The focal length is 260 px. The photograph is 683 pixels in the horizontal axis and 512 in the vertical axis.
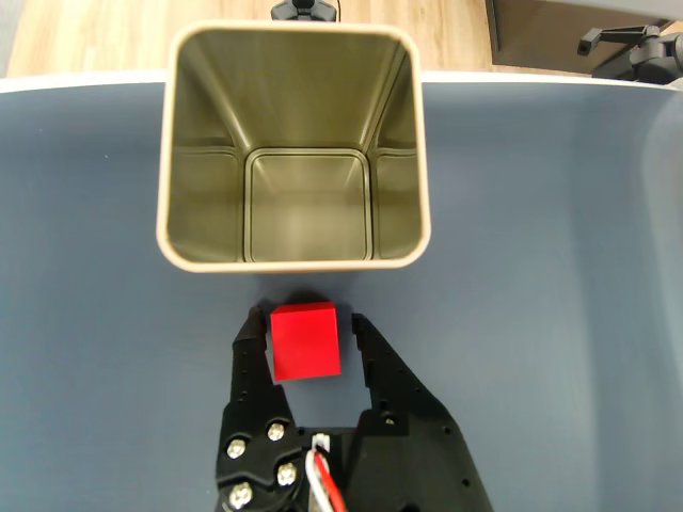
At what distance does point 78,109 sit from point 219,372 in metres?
0.195

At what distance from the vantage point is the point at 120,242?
165 millimetres

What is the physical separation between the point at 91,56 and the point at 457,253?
1.279 meters

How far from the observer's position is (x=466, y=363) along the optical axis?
161 mm

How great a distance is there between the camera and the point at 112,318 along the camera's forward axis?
158 millimetres

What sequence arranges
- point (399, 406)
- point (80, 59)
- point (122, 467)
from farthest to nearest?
point (80, 59) → point (122, 467) → point (399, 406)

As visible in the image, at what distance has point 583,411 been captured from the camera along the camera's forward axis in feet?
0.520

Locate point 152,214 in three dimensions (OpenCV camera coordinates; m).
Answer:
(-0.116, -0.026, 0.168)

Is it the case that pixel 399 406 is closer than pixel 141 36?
Yes

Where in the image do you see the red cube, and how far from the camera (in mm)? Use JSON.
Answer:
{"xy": [305, 339], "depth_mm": 129}

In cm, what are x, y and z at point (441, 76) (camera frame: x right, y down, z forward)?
(7.8, -13.0, 18.9)

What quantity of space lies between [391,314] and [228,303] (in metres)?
0.101

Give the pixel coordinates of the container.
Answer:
(177, 240)

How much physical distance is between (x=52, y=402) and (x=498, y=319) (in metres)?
0.271

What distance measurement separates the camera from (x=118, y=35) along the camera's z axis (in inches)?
33.46

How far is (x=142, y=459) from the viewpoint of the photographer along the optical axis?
5.77 inches

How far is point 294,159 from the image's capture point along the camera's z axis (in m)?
0.165

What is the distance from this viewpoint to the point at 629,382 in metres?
0.162
